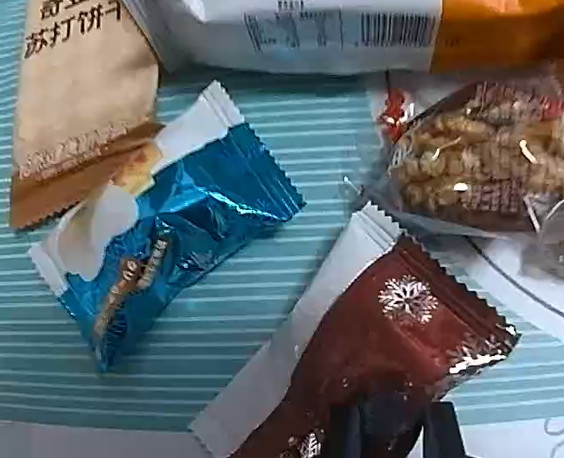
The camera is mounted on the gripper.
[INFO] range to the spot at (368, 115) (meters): 0.158
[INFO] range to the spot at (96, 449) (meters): 0.146
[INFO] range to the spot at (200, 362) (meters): 0.148
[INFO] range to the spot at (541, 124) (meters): 0.117
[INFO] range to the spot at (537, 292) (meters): 0.137
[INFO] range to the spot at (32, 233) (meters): 0.166
